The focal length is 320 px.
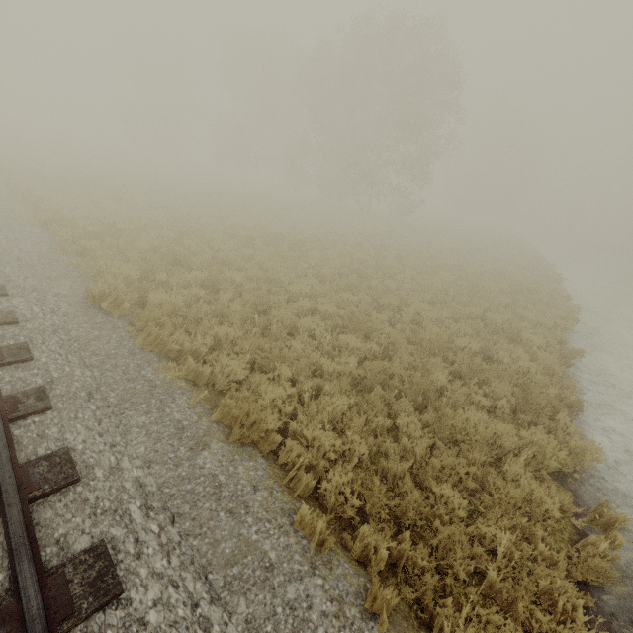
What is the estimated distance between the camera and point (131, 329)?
5895 mm

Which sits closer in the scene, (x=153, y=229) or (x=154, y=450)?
(x=154, y=450)

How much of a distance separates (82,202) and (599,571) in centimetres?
1982

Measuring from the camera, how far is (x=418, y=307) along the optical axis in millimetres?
10438

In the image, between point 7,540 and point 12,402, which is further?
point 12,402

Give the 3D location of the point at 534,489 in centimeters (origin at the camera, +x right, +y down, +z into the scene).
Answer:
(307, 243, 446)

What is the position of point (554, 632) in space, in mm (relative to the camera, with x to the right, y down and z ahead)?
(2506, 3329, 3334)

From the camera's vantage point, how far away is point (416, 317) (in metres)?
9.62

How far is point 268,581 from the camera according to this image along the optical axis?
283 cm

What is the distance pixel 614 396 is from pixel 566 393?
9.38 feet

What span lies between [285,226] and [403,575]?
18344 mm

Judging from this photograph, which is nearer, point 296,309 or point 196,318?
point 196,318

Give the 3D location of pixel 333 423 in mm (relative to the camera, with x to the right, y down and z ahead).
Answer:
(298, 1850, 5457)

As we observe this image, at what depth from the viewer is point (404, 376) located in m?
6.54

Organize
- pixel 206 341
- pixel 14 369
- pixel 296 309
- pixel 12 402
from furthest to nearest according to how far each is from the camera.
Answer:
1. pixel 296 309
2. pixel 206 341
3. pixel 14 369
4. pixel 12 402

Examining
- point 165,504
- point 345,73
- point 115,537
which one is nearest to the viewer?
point 115,537

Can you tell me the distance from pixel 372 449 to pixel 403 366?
8.79 ft

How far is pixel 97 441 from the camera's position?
11.9 ft

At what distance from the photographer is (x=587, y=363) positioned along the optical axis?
10.1 m

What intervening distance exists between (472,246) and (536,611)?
26077 mm
